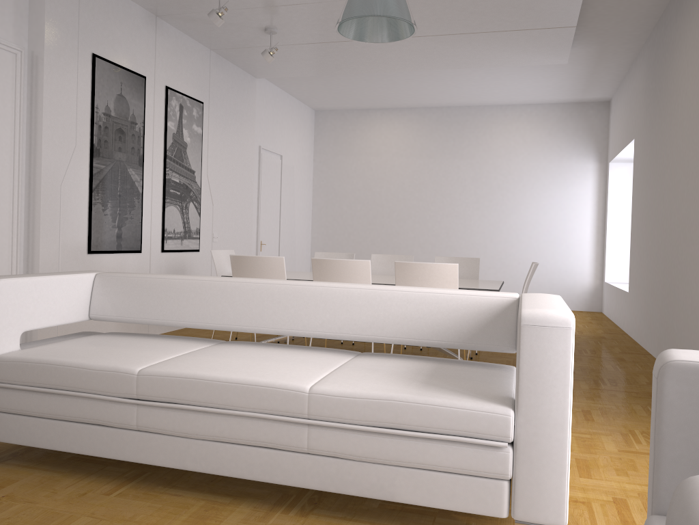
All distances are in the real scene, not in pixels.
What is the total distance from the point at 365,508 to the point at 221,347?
1047 millimetres

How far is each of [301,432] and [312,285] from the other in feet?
2.82

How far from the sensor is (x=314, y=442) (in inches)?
89.7

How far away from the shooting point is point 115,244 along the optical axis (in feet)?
18.8

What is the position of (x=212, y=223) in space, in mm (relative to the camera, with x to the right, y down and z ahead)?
(-1705, -331, 7541)

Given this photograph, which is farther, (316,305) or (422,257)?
(422,257)

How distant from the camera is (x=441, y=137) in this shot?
1082 cm

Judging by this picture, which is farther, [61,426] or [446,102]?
[446,102]

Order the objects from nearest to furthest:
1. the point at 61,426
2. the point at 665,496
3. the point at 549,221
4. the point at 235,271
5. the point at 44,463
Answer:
1. the point at 665,496
2. the point at 61,426
3. the point at 44,463
4. the point at 235,271
5. the point at 549,221

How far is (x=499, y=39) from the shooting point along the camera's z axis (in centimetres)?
667

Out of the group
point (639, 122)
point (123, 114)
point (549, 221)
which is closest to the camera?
point (123, 114)

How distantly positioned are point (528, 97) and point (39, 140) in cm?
760

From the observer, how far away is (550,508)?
205cm

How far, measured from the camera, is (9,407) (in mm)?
2674

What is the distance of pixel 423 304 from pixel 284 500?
3.39ft

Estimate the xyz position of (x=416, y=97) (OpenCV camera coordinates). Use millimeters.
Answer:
(1130, -2557, 10170)

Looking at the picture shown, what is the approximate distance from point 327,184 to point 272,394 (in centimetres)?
927

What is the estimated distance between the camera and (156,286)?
320 centimetres

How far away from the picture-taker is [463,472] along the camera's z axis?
6.99ft

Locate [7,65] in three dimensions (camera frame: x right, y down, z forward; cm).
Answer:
(-265, -142, 470)

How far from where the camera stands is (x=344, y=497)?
253cm

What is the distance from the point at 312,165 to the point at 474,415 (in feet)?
31.8

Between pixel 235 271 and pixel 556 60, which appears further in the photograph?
pixel 556 60
